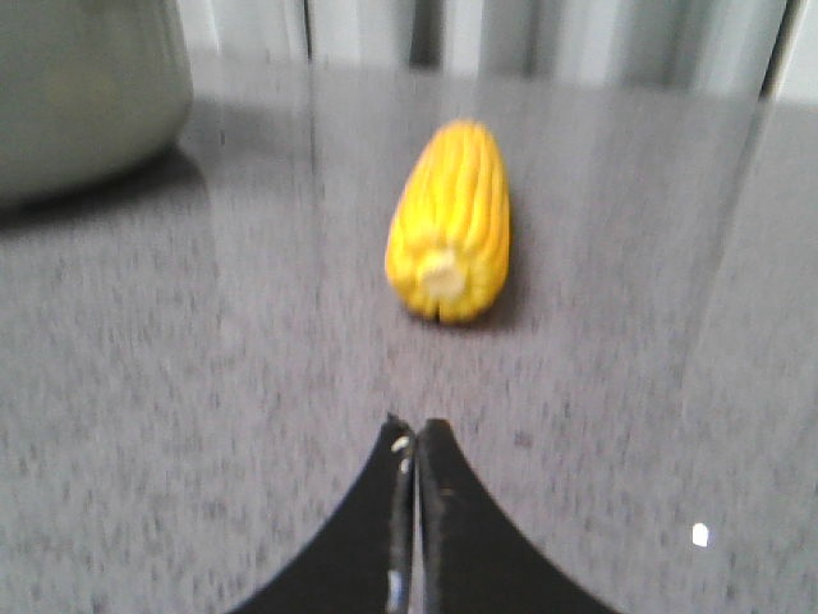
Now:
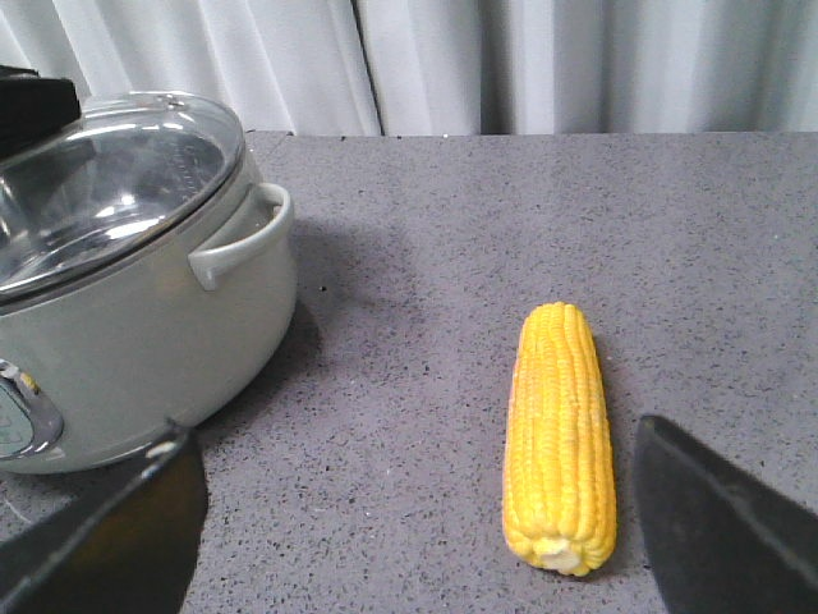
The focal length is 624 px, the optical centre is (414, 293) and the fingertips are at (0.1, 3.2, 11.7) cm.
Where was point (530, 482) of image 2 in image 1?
[421, 209]
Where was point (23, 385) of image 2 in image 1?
out of view
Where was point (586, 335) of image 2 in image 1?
[494, 144]
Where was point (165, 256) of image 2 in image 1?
out of view
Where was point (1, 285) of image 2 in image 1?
out of view
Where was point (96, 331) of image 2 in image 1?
out of view
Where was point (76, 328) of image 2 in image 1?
out of view
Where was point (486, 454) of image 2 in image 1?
[376, 247]
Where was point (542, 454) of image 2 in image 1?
[437, 188]
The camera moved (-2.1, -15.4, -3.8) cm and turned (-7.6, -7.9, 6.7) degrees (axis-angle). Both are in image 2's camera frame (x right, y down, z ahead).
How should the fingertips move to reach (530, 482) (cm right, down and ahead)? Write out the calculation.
Same point in image 1: (421, 209)
Lens distortion: small
With the camera's turn undone = (421, 209) rotated by (7.6, 7.9, -6.7) degrees = (494, 116)
Parallax in y = 116 - 482 = -366 px
Pixels from centre = 116 - 293 = -177 px
Depth = (focal length * move down - pixels from centre * move ahead) / parallax = (624 * (-15.4) - (-177) * (-3.8)) / (-366) = (-9609.6 - 672.6) / (-366) = -10282.2 / (-366) = 28.1 cm
Right of the camera = (x - centre x) * depth / focal length = (530 - 414) * 28.1 / 624 = 5.2 cm
Down from the camera = (y - centre y) * depth / focal length = (482 - 293) * 28.1 / 624 = 8.5 cm
Offset = (right, down, depth) - fingertips = (5.2, 8.5, 28.1) - (0.1, 3.2, 11.7) = (5.1, 5.3, 16.4) cm
Between the fingers? no
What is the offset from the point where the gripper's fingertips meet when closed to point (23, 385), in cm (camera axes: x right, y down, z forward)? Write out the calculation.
Same point in image 1: out of view, so can't triangulate
Depth by eye ~ 30.6 cm
Right of the camera ~ -18.9 cm
Down from the camera ~ 4.4 cm
Offset = (right, down, depth) - fingertips = (-18.9, 4.4, 30.6) - (0.1, 3.2, 11.7) = (-19.0, 1.2, 18.9) cm
Between the fingers? no
